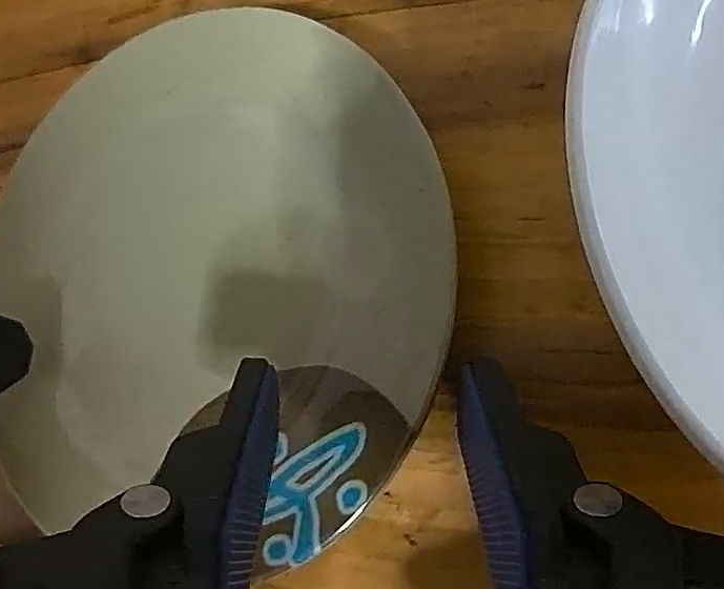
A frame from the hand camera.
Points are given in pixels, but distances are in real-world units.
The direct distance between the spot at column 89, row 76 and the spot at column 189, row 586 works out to 15.4 cm.
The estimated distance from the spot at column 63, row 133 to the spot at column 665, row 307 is 17.1 cm.
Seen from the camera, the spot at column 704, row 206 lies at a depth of 8.1 cm.
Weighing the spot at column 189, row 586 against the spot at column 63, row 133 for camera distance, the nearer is the spot at column 189, row 586.
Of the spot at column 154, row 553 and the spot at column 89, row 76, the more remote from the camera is the spot at column 89, row 76.
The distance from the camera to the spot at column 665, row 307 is 7.2 cm.
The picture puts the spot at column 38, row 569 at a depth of 7.2 cm.
